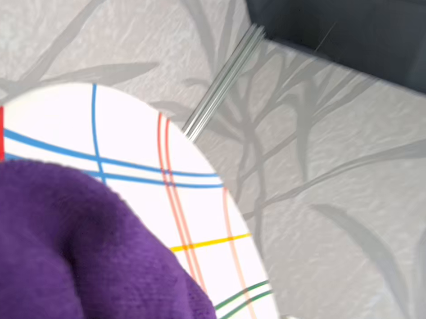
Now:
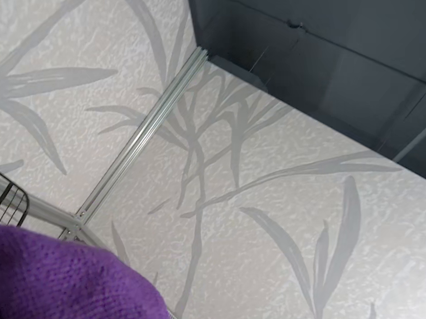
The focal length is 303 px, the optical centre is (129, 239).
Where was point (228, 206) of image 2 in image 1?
[295, 204]
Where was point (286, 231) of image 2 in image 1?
[373, 232]
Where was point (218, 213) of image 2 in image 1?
[282, 212]
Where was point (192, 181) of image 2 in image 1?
[249, 178]
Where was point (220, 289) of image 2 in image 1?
[287, 302]
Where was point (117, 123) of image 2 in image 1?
hidden
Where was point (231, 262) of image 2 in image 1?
[300, 270]
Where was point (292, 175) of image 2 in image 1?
[379, 162]
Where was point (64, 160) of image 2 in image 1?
hidden
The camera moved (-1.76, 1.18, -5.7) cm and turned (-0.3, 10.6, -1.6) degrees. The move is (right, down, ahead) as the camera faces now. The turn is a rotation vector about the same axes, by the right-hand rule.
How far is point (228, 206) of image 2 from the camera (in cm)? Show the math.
Match in image 1: (295, 204)
Lens distortion: small
Corrected for the turn = (295, 204) rotated by (0.3, -10.6, 1.6) degrees = (229, 209)
Disparity in y = 209 − 206 = 3 px, too small to triangulate
Estimated depth ≈ 75.5 cm
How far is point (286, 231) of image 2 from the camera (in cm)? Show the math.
Match in image 1: (373, 232)
Lens distortion: small
Corrected for the turn = (373, 232) rotated by (0.3, -10.6, 1.6) degrees = (292, 237)
Disparity in x = 292 − 286 = 6 px, too small to triangulate
Estimated depth ≈ 70.2 cm
